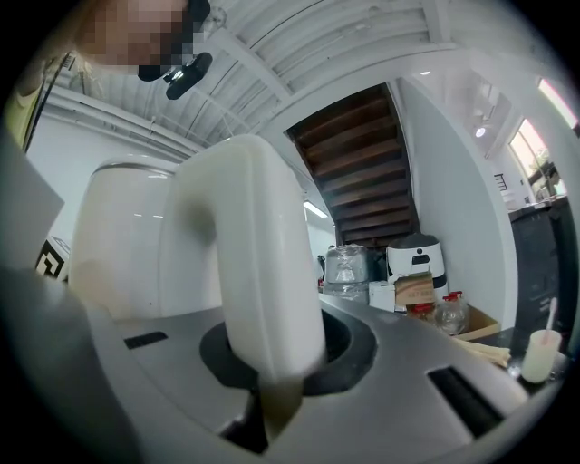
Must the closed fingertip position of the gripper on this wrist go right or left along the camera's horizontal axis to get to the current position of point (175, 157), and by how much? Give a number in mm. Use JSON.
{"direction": "left", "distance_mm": 1687}

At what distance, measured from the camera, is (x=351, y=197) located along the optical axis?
1951 mm

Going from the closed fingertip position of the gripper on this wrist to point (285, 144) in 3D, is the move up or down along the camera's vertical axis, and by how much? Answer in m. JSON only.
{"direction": "up", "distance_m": 1.171}

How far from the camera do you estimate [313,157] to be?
5.664 ft

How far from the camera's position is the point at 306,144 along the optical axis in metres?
1.686

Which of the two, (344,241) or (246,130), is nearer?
(246,130)

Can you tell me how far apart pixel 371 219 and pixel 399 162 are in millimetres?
1018

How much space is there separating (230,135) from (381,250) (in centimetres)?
303.0

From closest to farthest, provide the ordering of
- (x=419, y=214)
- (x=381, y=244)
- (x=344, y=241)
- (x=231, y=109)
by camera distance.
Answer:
(x=231, y=109), (x=419, y=214), (x=381, y=244), (x=344, y=241)

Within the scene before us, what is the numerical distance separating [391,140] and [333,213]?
1.380 meters

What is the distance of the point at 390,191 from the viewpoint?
1618mm

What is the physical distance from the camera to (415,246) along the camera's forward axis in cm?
100.6

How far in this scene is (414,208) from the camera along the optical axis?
1.658m

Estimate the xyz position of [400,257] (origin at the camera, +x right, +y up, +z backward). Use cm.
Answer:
(103.6, -27.8, -109.4)

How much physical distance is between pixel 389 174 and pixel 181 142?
2712 mm

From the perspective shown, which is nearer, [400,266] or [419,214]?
[400,266]

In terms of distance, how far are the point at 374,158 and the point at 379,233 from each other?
1300 mm

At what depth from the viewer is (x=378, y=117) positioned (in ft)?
3.789

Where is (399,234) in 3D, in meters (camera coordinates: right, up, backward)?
(1.847, -0.094, -1.998)

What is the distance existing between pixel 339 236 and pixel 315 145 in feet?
5.421

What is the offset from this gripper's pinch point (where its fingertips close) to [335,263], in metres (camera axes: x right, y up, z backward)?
(0.533, -0.357, -1.452)

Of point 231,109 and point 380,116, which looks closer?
point 380,116

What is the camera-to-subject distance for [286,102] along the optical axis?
1097 millimetres

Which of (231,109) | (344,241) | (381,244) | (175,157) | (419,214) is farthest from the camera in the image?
(344,241)

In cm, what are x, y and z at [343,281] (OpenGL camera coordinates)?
(58.3, -59.6, -144.2)

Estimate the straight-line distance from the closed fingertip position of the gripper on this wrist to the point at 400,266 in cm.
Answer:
145.0

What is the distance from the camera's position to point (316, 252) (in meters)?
4.568
